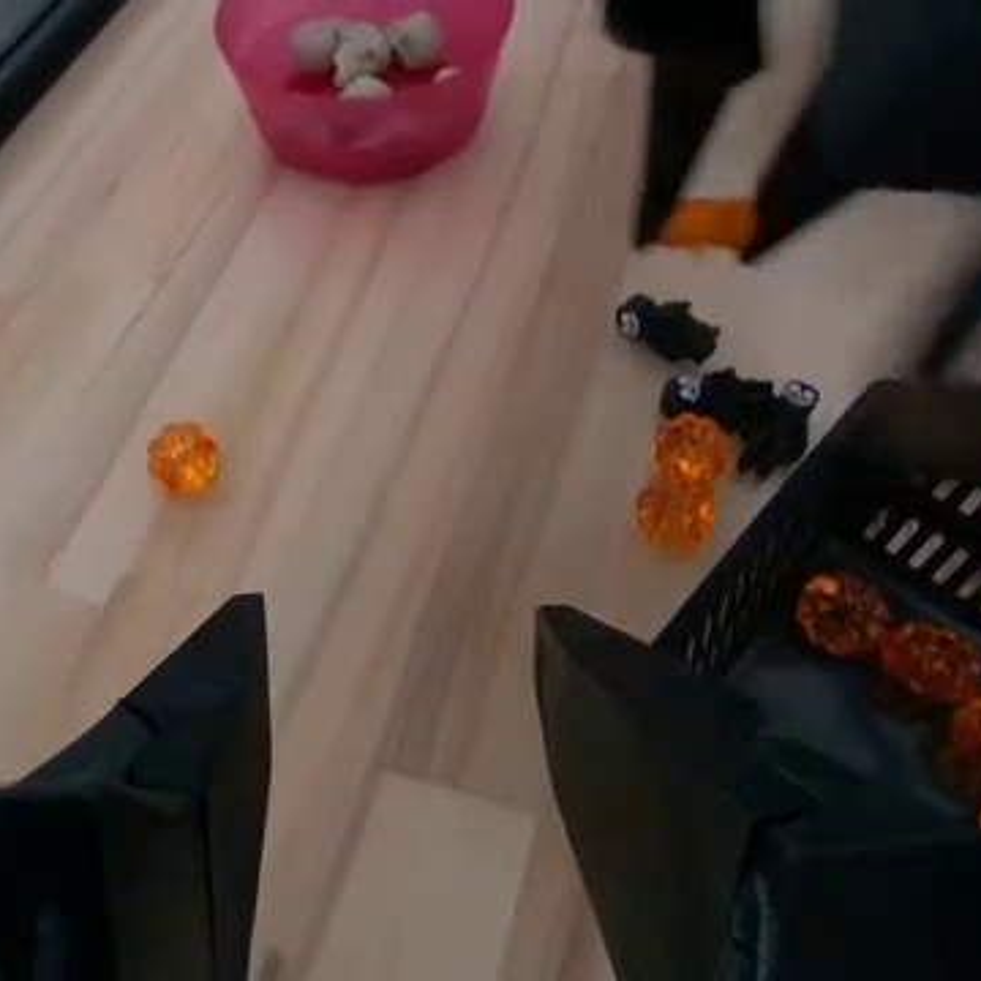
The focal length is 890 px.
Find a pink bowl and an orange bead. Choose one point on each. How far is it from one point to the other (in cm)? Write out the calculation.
Pink bowl: at (361, 140), depth ≈ 34.0 cm
Orange bead: at (186, 448), depth ≈ 27.9 cm
Difference in the image plane ≈ 13.4 cm
Depth difference = 34.0 - 27.9 = 6.1 cm
Total distance = √(difference in the image plane² + depth difference²) = √(13.4² + 6.1²) = 14.7 cm
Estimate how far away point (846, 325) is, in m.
0.302
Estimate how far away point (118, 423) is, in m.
0.299
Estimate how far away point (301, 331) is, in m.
0.316
